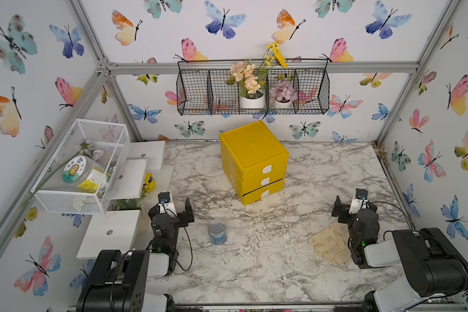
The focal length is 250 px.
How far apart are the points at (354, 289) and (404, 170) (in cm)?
57.9
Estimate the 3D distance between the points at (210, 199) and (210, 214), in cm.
7.2
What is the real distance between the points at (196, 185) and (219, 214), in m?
0.176
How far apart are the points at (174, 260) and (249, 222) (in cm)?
33.3
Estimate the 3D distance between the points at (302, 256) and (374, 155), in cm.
63.1
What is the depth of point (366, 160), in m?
1.167
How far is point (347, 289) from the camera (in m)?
0.817
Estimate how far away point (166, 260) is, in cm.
66.0
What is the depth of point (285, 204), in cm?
102.2
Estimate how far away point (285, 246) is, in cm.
90.9
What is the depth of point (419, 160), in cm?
99.6
